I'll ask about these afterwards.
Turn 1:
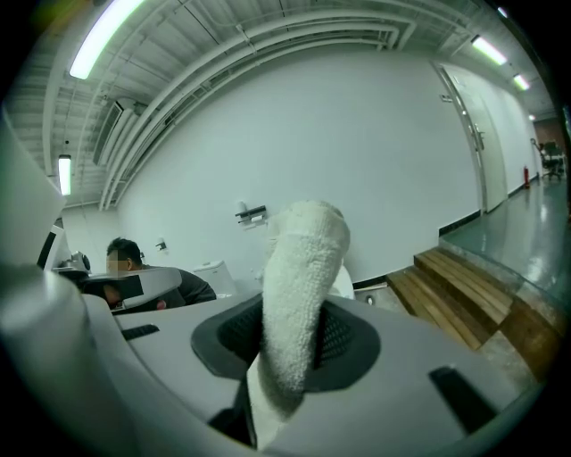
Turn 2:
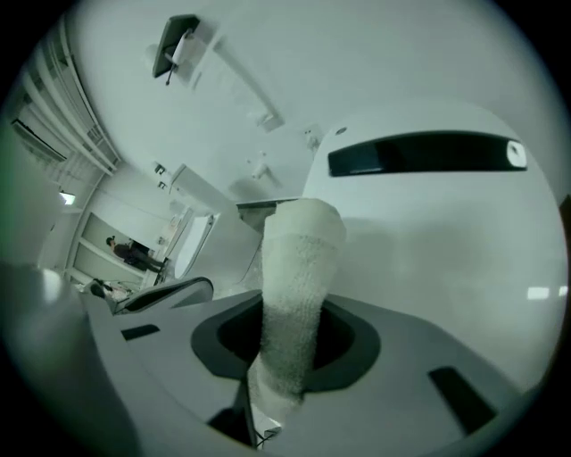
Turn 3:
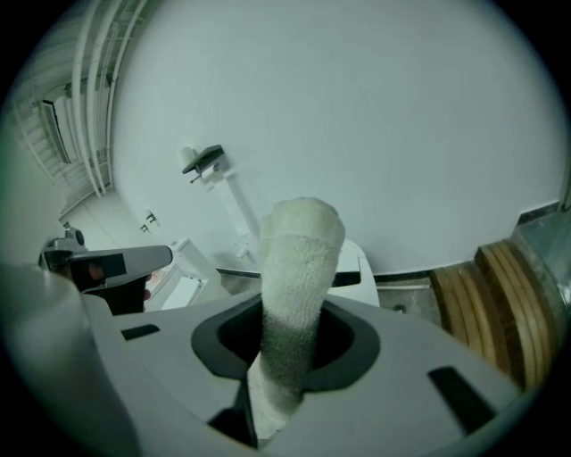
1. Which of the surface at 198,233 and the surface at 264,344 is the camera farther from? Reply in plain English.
The surface at 198,233 is more distant.
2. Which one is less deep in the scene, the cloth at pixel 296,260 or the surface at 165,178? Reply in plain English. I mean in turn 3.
The cloth at pixel 296,260 sits closer.
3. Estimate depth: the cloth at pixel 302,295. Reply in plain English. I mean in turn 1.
Its depth is about 7.2 centimetres.
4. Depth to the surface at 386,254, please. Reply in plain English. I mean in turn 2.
Roughly 11.6 centimetres from the viewpoint.
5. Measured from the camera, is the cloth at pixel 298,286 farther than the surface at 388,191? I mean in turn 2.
No.
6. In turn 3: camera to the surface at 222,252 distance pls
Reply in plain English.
Maybe 120.8 centimetres.
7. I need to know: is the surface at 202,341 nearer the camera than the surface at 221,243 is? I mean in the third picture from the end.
Yes.
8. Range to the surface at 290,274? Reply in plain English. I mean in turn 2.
Approximately 7.5 centimetres.
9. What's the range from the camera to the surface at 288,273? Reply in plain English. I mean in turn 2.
7.6 centimetres from the camera.
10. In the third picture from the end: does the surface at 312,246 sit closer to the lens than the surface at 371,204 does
Yes.
